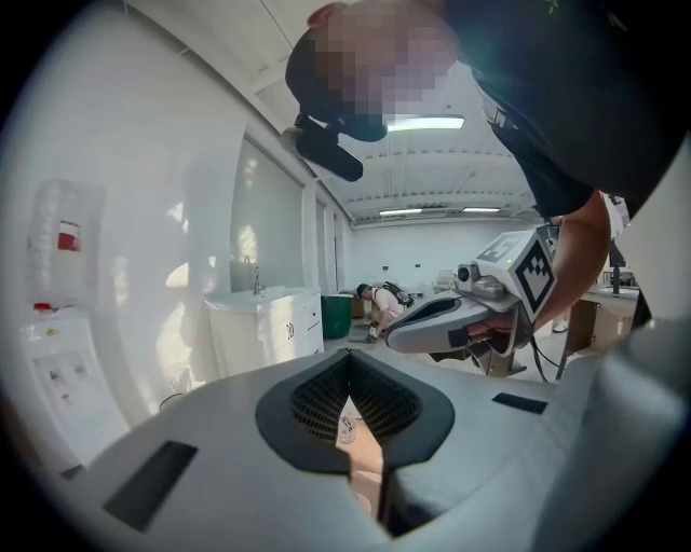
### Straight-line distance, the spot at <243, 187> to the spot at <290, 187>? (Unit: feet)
3.8 feet

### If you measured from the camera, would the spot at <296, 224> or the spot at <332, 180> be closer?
The spot at <296, 224>

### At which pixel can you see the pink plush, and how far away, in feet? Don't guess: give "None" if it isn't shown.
None

